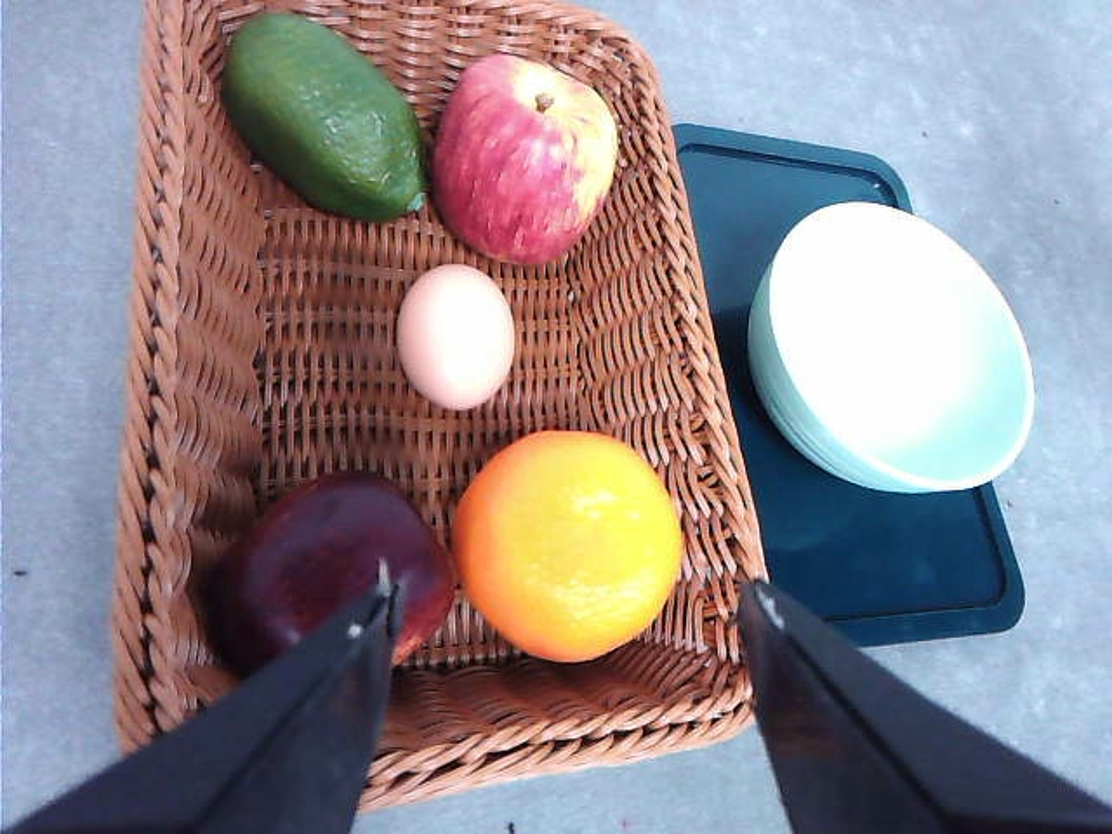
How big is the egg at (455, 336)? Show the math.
True span ≈ 5.6 cm
Edges: (455, 264), (455, 409)
Span in the image = 409 − 264 = 145 px
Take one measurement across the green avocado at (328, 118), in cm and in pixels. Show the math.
True span ≈ 5.5 cm
Edges: (275, 172), (378, 69)
Span in the image = √((378 − 275)² + (172 − 69)²) = 146 px
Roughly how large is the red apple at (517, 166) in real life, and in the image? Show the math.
True span ≈ 7.7 cm
Edges: (476, 249), (564, 73)
Span in the image = √((564 − 476)² + (249 − 73)²) = 197 px
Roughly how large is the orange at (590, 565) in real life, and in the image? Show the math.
True span ≈ 7.4 cm
Edges: (488, 463), (648, 623)
Span in the image = √((648 − 488)² + (623 − 463)²) = 226 px
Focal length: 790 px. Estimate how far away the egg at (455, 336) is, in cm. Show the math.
Distance = focal length × true span / span in the image = 790 × 5.6 / 145 = 30.5 cm
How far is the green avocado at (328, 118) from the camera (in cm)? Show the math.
Distance = focal length × true span / span in the image = 790 × 5.5 / 146 = 29.8 cm
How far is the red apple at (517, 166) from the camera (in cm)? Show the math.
Distance = focal length × true span / span in the image = 790 × 7.7 / 197 = 30.9 cm
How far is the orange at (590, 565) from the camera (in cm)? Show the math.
Distance = focal length × true span / span in the image = 790 × 7.4 / 226 = 25.9 cm
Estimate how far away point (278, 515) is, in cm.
22.7
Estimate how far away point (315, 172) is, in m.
0.291
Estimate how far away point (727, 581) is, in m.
0.278
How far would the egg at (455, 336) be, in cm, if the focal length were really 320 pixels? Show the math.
Distance = focal length × true span / span in the image = 320 × 5.6 / 145 = 12.4 cm
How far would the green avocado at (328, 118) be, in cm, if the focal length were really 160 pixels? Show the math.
Distance = focal length × true span / span in the image = 160 × 5.5 / 146 = 6.0 cm
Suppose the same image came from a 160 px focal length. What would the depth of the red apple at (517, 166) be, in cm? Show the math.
Distance = focal length × true span / span in the image = 160 × 7.7 / 197 = 6.3 cm
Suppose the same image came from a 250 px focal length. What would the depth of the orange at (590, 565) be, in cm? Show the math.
Distance = focal length × true span / span in the image = 250 × 7.4 / 226 = 8.2 cm
